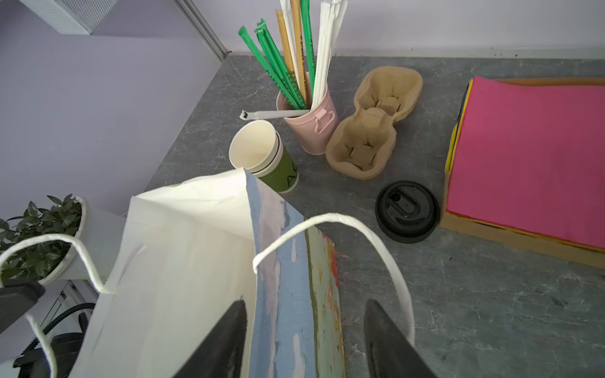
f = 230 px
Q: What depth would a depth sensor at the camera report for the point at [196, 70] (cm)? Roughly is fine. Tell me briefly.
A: Roughly 75 cm.
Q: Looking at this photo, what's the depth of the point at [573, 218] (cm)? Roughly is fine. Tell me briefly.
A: About 25 cm from the camera.
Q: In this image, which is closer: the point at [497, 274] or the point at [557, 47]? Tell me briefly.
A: The point at [497, 274] sits closer.
